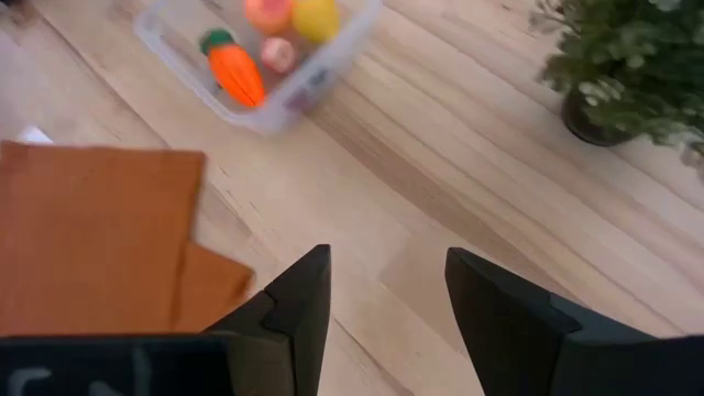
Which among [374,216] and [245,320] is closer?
[245,320]

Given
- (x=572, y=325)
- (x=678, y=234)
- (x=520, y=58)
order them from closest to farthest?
1. (x=572, y=325)
2. (x=678, y=234)
3. (x=520, y=58)

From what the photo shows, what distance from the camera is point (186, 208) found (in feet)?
1.082

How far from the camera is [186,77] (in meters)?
0.301

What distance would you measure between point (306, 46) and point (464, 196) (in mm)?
215

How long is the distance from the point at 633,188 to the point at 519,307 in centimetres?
29.0

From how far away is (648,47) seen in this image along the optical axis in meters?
0.159

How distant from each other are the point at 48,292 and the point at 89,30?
301 millimetres

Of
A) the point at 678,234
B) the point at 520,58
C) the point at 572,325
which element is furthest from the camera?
the point at 520,58

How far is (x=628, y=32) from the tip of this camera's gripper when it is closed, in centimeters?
16.3

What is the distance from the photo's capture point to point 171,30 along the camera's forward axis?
39.1cm

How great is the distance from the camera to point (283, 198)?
0.324m

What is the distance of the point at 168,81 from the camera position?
14.91 inches

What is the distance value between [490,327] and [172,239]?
31.1 cm

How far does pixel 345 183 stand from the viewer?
1.048ft

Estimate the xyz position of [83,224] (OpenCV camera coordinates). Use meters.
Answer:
(-0.259, 0.024, 0.341)

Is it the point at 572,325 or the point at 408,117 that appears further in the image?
the point at 408,117

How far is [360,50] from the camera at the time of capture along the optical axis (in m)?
0.353

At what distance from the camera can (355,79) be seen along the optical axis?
34.8 centimetres

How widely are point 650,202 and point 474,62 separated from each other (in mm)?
187

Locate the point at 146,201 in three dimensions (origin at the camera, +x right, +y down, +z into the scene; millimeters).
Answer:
(-195, 1, 339)

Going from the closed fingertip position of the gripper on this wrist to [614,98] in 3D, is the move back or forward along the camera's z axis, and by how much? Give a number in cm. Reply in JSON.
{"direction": "forward", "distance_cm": 6.8}

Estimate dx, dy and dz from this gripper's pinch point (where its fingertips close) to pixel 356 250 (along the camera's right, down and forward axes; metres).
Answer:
(-0.005, 0.023, 0.193)

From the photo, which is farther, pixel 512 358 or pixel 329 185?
pixel 329 185

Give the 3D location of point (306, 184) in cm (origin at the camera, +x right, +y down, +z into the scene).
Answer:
(-4.0, -1.5, 32.5)

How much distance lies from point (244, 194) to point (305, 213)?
0.062m

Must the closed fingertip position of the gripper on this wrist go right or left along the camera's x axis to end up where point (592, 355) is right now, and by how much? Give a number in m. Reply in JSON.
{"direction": "right", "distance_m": 0.025}
